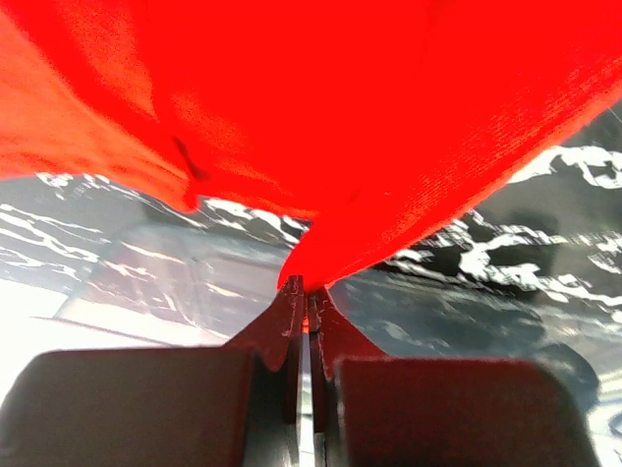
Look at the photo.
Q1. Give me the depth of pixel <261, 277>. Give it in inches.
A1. 11.3in.

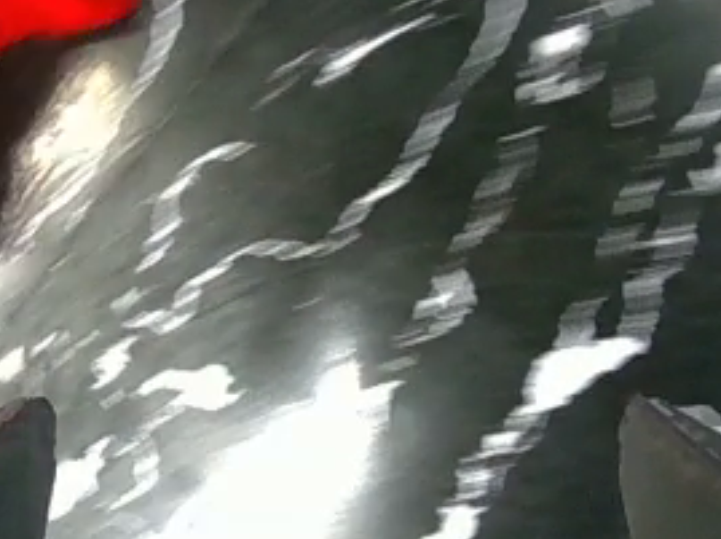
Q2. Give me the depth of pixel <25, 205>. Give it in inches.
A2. 11.3in.

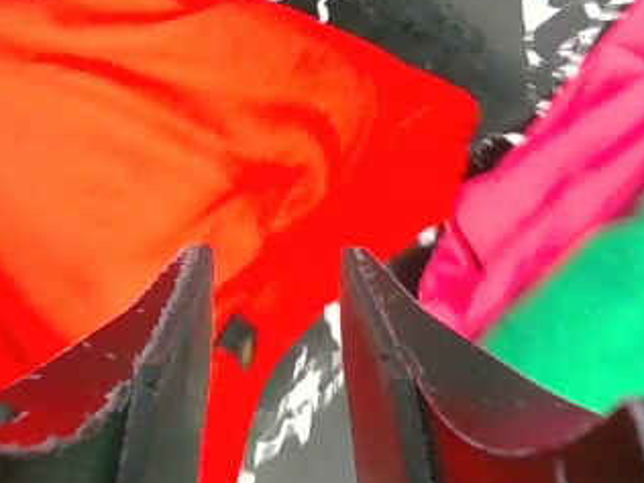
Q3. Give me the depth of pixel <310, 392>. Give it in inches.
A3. 11.7in.

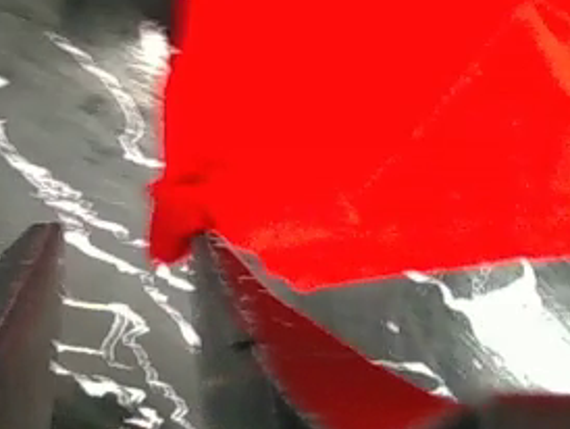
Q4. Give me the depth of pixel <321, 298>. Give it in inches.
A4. 10.3in.

